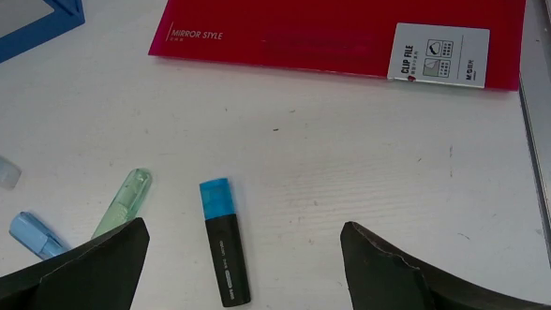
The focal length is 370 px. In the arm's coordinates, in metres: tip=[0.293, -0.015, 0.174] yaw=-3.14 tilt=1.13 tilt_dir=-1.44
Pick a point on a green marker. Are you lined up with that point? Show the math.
Green marker: at (123, 200)
Going straight down, the gripper lands at: (299, 251)
Offset right in the image ≈ -0.160 m
Offset up in the image ≈ 0.045 m
Image right, in the arm's axes = (cos(yaw), sin(yaw)) = (cos(-3.14), sin(-3.14)) = (-1.000, -0.002)
Image up, in the arm's axes = (-sin(yaw), cos(yaw)) = (0.002, -1.000)
Move = offset right × image right + offset up × image up = -0.160 × (-1.000, -0.002) + 0.045 × (0.002, -1.000) = (0.160, -0.045) m
New position = tip + move = (0.293, -0.015) + (0.160, -0.045) = (0.453, -0.060) m
Length of the move = √(0.160² + (-0.045)²) = 0.166 m
Lined up (within 0.02 m)? 0.166 ≥ 0.02, so no
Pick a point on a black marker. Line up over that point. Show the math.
Black marker: at (225, 254)
Going straight down, the gripper lands at: (299, 251)
Offset right in the image ≈ -0.059 m
Offset up in the image ≈ -0.002 m
Image right, in the arm's axes = (cos(yaw), sin(yaw)) = (cos(-3.14), sin(-3.14)) = (-1.000, -0.002)
Image up, in the arm's axes = (-sin(yaw), cos(yaw)) = (0.002, -1.000)
Move = offset right × image right + offset up × image up = -0.059 × (-1.000, -0.002) + (-0.002) × (0.002, -1.000) = (0.059, 0.002) m
New position = tip + move = (0.293, -0.015) + (0.059, 0.002) = (0.352, -0.013) m
Length of the move = √(0.059² + 0.002²) = 0.059 m
Lined up before the move (within 0.02 m)? 0.059 ≥ 0.02, so no
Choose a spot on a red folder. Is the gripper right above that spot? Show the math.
Red folder: at (334, 6)
Going straight down, the gripper lands at: (299, 251)
Offset right in the image ≈ 0.035 m
Offset up in the image ≈ 0.213 m
Image right, in the arm's axes = (cos(yaw), sin(yaw)) = (cos(-3.14), sin(-3.14)) = (-1.000, -0.002)
Image up, in the arm's axes = (-sin(yaw), cos(yaw)) = (0.002, -1.000)
Move = offset right × image right + offset up × image up = 0.035 × (-1.000, -0.002) + 0.213 × (0.002, -1.000) = (-0.035, -0.213) m
New position = tip + move = (0.293, -0.015) + (-0.035, -0.213) = (0.258, -0.228) m
Length of the move = √((-0.035)² + (-0.213)²) = 0.216 m
Lined up (within 0.02 m)? 0.216 ≥ 0.02, so no
